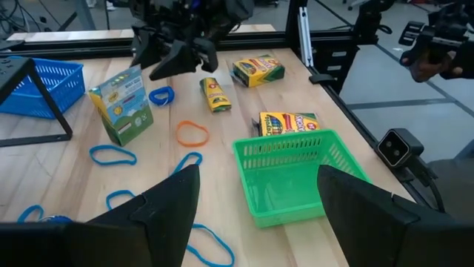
If you measured the yellow crayon box at [257, 70] with a tape, what would you get along its longest side? Use centimetres. Round it. Leave out the unit.
11
camera to the yellow crayon box at [257, 70] distance pls
Use centimetres. Round it. Leave out the unit.
53
